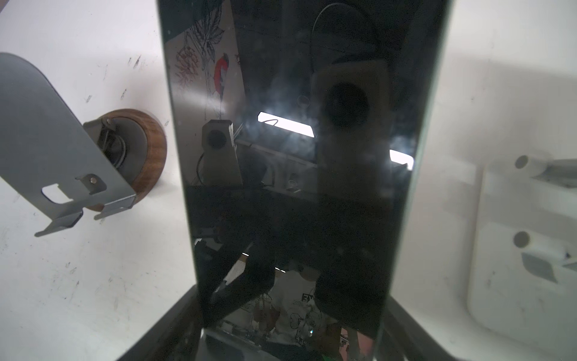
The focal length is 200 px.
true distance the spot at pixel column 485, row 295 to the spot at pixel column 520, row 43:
203 mm
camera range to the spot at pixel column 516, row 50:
177 mm
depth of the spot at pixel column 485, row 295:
135 mm
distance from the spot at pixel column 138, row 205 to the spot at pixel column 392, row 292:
217 mm
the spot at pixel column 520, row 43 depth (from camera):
178 mm
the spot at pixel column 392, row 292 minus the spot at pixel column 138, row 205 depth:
-36 mm
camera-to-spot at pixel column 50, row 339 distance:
160 mm
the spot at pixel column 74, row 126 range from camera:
127 mm
